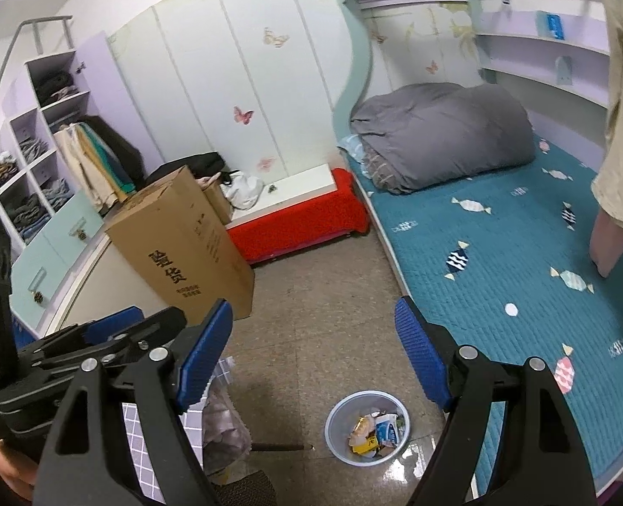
(1) Range to the spot at pixel x=422, y=107 (centimeters)? Round it. Just the number.
Solution: 105
(2) Compute the depth of the spot at pixel x=271, y=44 in camera coordinates. Give it in centimeters. Round it. Just the number.
Solution: 111
(3) I want to know how far the spot at pixel x=231, y=173 is from the camera. Give it in centimeters. Round it. Just the number.
Solution: 157
